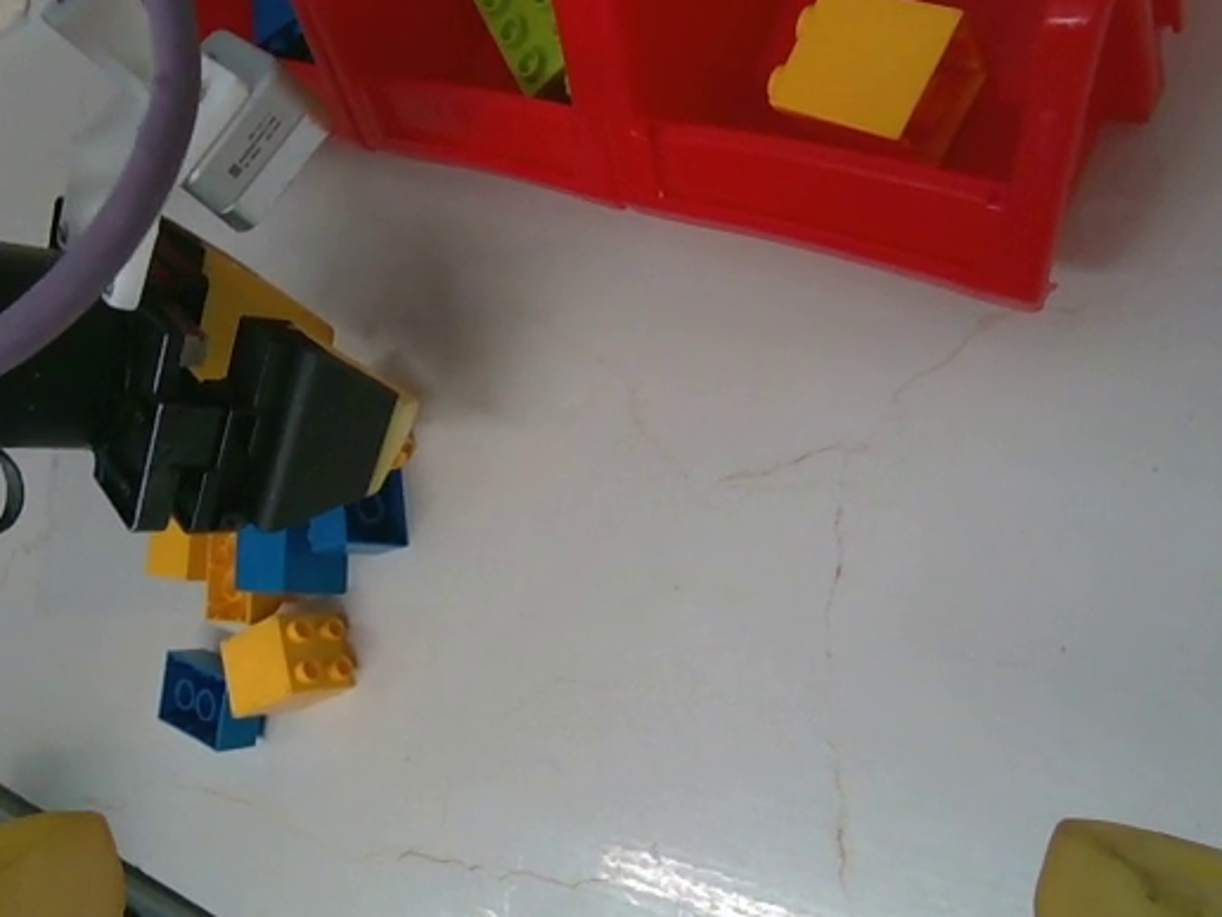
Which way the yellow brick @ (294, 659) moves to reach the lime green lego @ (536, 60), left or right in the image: right.
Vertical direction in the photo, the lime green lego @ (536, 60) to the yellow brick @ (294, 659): down.
